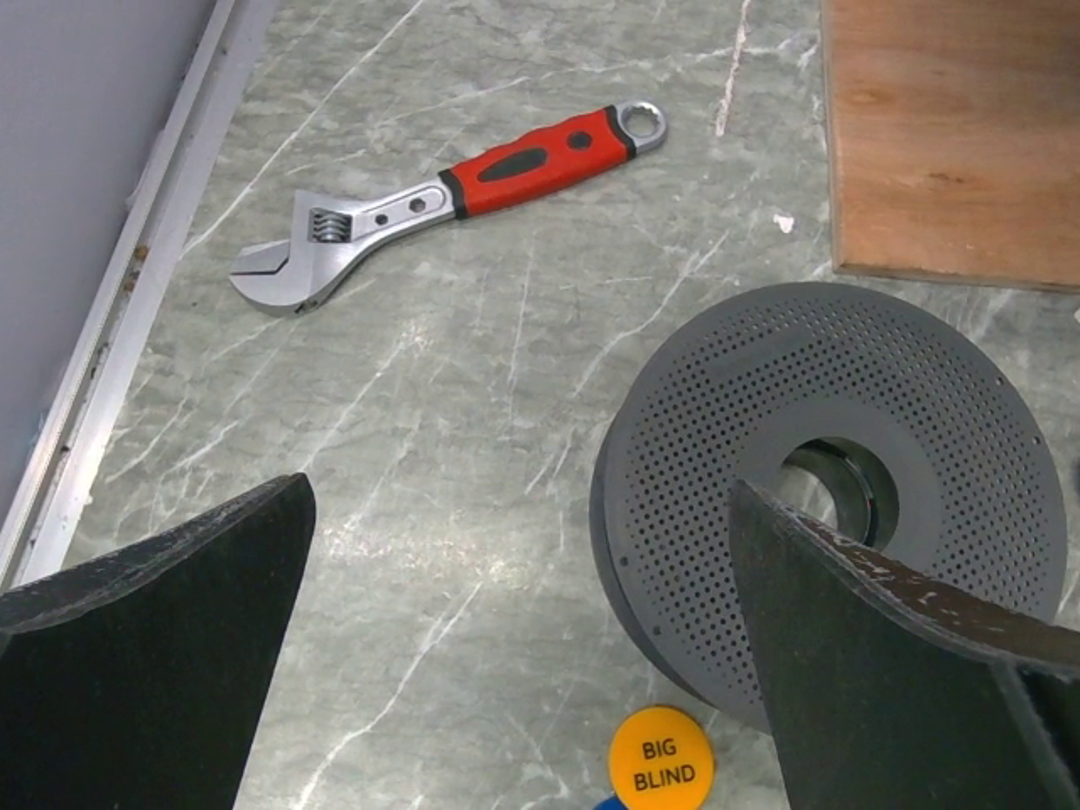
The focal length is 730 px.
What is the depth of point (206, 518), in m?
0.116
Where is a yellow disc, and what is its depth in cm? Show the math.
Pixel: (660, 751)
Opposite edges: (610, 757), (712, 757)
Span in the image = 712 − 610 = 102 px
Actual span ≈ 4.8 cm
Distance from the camera = focal length × actual span / span in the image = 730 × 4.8 / 102 = 34.4 cm
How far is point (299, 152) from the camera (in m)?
0.412
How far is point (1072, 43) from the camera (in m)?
0.440
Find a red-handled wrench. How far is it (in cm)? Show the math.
Pixel: (287, 274)
Opposite edges: (234, 283), (614, 105)
Span in the image = √((614 − 234)² + (283 − 105)²) = 420 px
Actual span ≈ 23.1 cm
Distance from the camera = focal length × actual span / span in the image = 730 × 23.1 / 420 = 40.1 cm
